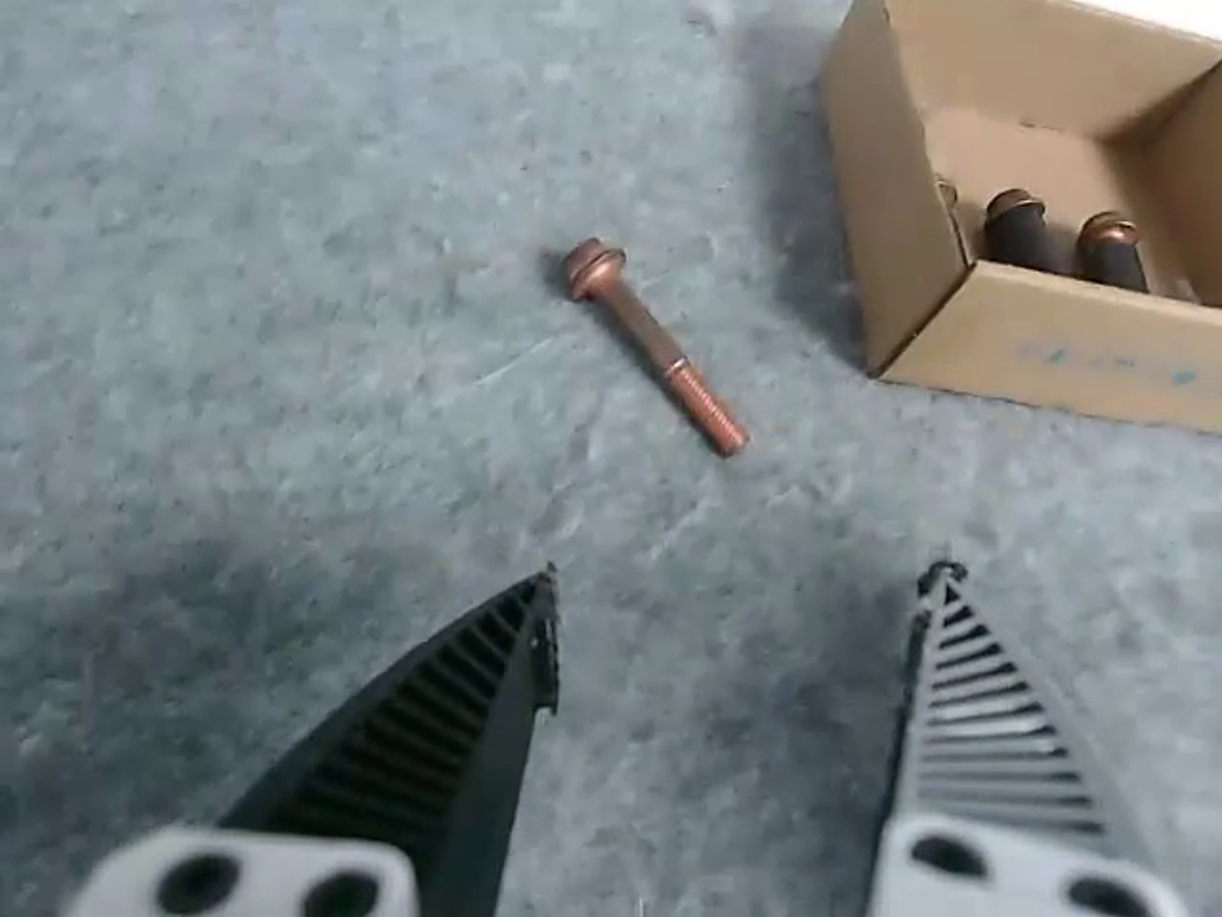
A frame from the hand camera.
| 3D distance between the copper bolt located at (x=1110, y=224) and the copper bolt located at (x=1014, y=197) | 4 centimetres |
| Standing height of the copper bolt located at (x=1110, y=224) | 2 centimetres |
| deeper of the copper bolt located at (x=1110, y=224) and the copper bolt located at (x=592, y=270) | the copper bolt located at (x=1110, y=224) |
